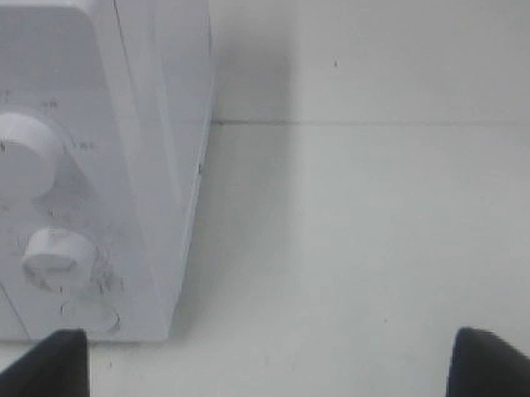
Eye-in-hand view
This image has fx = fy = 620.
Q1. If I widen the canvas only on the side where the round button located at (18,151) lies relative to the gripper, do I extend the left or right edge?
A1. left

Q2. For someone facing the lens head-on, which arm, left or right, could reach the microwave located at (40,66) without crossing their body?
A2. right

